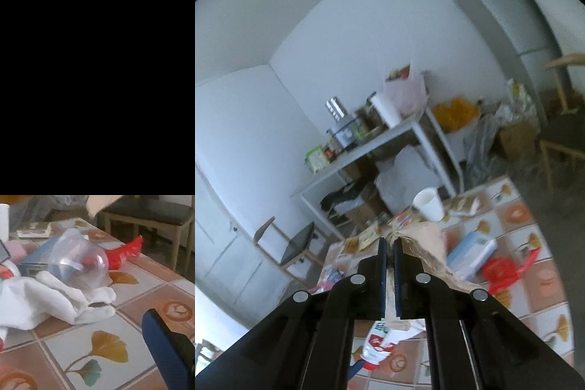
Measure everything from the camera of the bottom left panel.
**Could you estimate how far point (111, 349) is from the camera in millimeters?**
226 millimeters.

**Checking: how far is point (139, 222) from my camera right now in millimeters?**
945 millimeters.

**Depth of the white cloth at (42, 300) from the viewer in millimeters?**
220 millimeters.

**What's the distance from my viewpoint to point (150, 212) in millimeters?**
965 millimeters.

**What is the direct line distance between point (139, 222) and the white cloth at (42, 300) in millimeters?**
825 millimeters.

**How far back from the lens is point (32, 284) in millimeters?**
212 millimeters.

